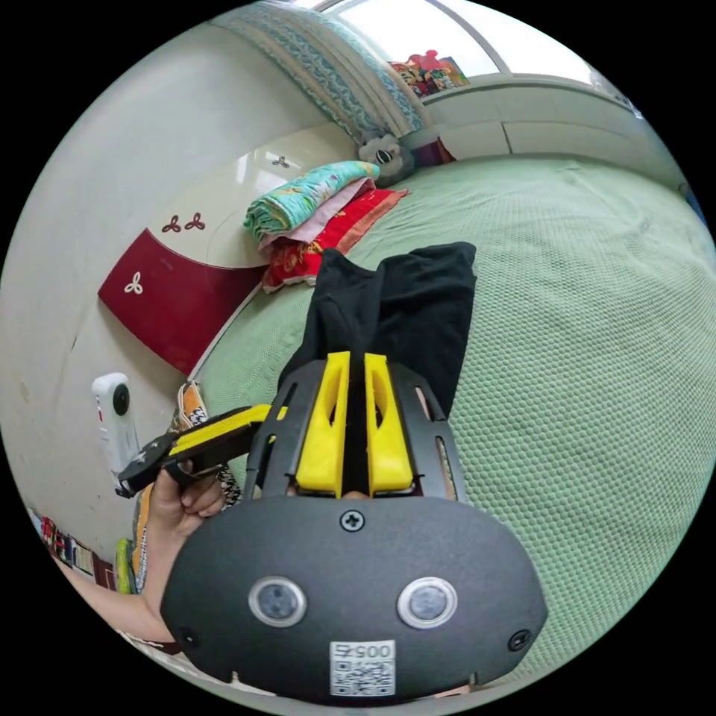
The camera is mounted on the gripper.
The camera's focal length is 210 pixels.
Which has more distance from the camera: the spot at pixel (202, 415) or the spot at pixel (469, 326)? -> The spot at pixel (202, 415)
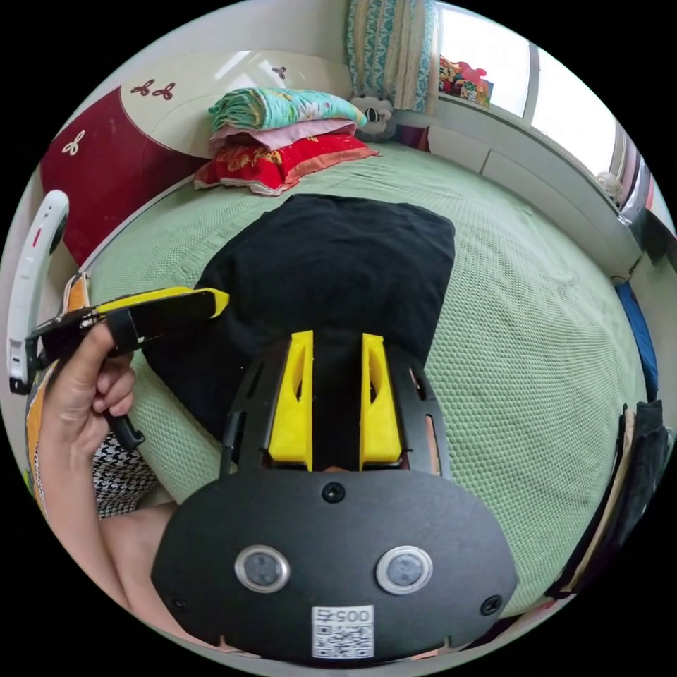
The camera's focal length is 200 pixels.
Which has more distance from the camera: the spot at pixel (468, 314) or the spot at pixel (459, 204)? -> The spot at pixel (459, 204)
